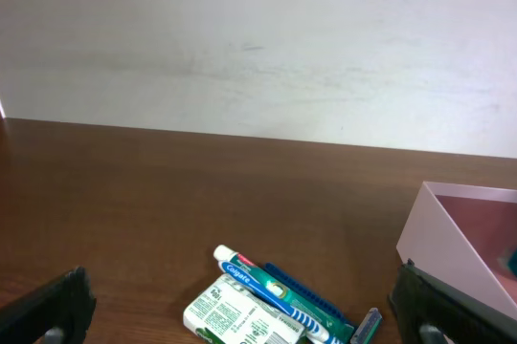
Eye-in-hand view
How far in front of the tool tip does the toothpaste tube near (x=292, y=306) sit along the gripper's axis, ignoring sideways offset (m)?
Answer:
0.120
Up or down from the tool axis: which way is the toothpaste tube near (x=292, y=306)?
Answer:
down
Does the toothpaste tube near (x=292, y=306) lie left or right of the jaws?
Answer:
right
